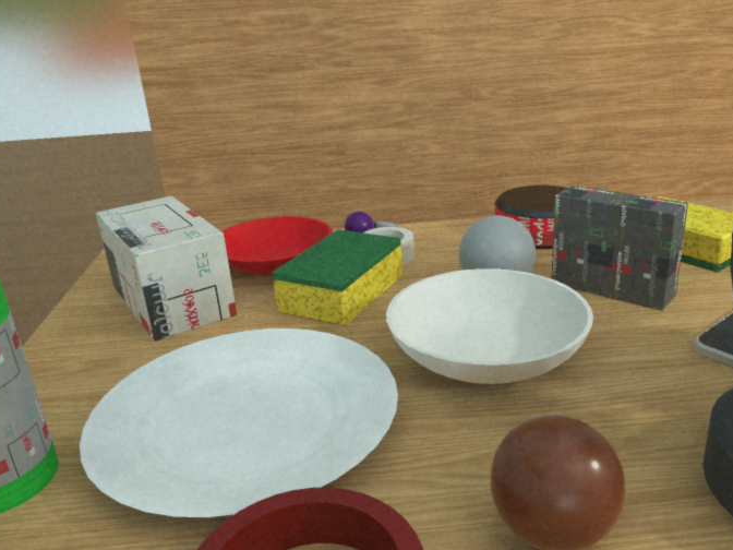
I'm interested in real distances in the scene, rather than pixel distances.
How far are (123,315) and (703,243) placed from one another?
45.8cm

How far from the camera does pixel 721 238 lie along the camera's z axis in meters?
0.514

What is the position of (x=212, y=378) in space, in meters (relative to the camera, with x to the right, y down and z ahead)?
(-0.097, 0.065, 0.430)

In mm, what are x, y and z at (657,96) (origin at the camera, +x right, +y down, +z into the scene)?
(397, -244, 913)

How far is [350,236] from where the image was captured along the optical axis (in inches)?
22.01

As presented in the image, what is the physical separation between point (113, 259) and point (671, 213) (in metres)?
0.414

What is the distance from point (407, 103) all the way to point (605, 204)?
479 millimetres

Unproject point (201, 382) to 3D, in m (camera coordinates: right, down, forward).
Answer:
(-0.103, 0.067, 0.426)

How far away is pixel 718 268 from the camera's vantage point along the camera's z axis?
1.719ft

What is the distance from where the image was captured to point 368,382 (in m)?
0.400

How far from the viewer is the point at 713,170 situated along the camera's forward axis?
0.960 meters

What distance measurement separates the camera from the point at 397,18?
2.820 ft

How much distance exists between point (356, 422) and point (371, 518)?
3.33 inches

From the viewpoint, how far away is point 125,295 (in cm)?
54.0

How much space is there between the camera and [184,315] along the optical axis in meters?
0.496

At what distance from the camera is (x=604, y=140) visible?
935 millimetres
